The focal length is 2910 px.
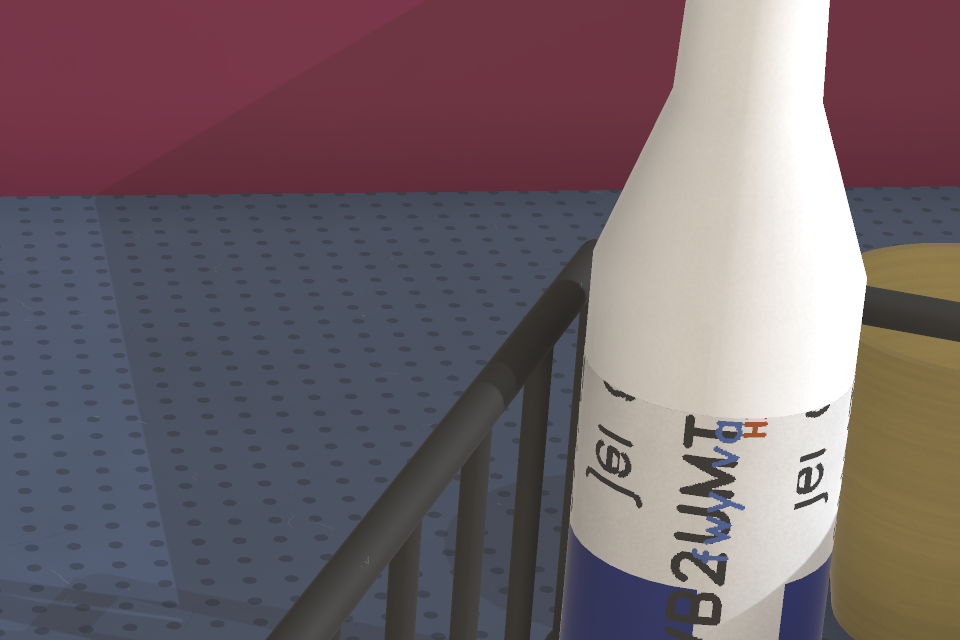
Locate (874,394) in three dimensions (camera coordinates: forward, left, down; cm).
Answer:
(72.6, -9.8, 1.9)

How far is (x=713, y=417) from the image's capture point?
618 mm

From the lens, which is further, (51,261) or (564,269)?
(51,261)

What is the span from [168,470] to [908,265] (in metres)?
0.22

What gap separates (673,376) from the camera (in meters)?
0.62

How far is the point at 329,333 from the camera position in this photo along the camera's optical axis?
0.93 metres

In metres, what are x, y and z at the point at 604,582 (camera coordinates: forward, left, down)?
(0.645, -0.028, 0.058)

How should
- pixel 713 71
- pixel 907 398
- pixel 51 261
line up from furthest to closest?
pixel 51 261 > pixel 907 398 > pixel 713 71

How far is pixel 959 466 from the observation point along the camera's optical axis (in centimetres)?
72.1

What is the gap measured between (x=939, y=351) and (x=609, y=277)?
0.646ft

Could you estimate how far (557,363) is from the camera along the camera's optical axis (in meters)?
0.92

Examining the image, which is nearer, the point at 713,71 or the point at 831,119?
the point at 713,71

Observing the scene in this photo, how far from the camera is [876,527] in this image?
0.74m

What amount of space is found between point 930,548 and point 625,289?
158mm

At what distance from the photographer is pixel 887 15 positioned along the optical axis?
1057 millimetres

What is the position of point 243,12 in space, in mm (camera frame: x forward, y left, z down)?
(1009, 82, -107)

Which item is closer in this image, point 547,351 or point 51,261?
point 547,351

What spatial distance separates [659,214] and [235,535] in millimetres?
228

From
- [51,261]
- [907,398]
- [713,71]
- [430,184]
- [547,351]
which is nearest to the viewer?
[713,71]

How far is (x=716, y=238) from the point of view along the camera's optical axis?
1.996 ft

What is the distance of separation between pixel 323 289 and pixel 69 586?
0.714ft

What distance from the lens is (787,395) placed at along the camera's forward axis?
618 millimetres

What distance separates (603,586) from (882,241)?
41.5 centimetres
